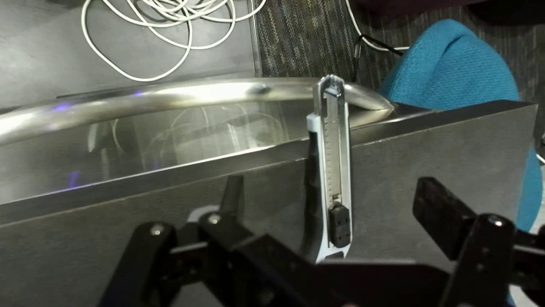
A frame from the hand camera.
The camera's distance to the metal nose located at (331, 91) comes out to 224 mm.
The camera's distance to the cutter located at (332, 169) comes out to 241 mm.
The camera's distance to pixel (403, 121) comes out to 305 mm.
